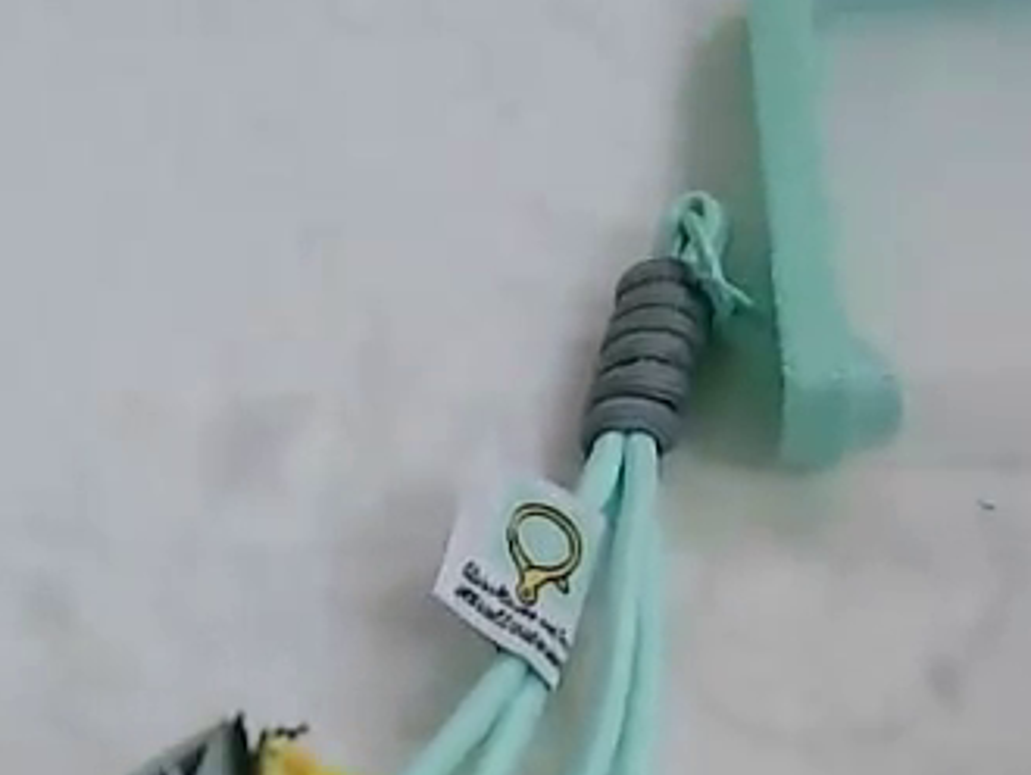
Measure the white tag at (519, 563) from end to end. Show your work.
Actual size ≈ 2.7 cm
Endpoints: (493, 643), (546, 483)
Size in pixels = √((546 − 493)² + (643 − 483)²) = 169 px
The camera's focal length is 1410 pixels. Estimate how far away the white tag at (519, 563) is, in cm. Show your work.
Depth = focal length × actual size ÷ size in pixels = 1410 × 2.7 ÷ 169 = 22.5 cm
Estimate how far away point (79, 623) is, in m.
0.23
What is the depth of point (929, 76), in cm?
27.5
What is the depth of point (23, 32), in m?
0.30
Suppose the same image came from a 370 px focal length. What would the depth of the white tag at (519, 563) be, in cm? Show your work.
Depth = focal length × actual size ÷ size in pixels = 370 × 2.7 ÷ 169 = 5.9 cm
